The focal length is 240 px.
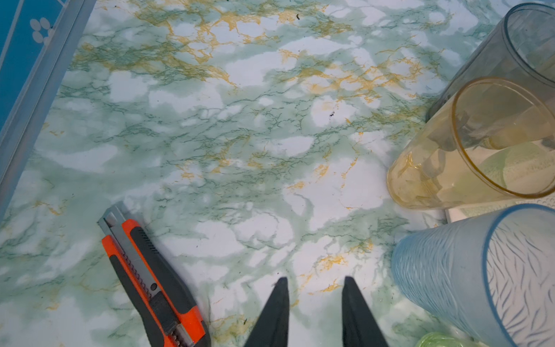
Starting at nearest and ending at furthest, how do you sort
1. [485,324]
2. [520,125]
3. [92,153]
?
1. [485,324]
2. [520,125]
3. [92,153]

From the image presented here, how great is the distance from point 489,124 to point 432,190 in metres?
0.073

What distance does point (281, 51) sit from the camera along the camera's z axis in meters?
0.322

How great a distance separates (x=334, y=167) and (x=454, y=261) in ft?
0.509

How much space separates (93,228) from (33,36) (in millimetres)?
288

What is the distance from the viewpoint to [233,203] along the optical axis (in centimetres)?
27.1

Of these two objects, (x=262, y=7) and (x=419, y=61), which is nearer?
(x=419, y=61)

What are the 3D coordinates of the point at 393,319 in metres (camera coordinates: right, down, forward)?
(0.117, 0.135, 0.236)

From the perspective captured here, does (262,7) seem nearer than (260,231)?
No

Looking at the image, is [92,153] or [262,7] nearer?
[92,153]

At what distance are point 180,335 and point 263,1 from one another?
38.9cm

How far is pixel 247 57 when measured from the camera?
1.048 ft

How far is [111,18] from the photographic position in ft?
1.110

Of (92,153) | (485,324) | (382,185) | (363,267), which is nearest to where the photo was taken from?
(485,324)

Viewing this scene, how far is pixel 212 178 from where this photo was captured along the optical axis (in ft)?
0.915

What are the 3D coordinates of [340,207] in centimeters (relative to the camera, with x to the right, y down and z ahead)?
(7.3, 3.5, 26.6)

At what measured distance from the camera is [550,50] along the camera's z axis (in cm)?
17.6

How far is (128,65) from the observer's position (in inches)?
12.55

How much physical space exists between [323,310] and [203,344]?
0.107 m

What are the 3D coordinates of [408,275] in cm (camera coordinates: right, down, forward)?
(11.9, 8.6, 20.7)

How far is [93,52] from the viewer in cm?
32.4

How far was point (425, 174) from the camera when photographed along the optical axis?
180 mm

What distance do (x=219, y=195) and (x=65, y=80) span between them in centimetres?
22.5
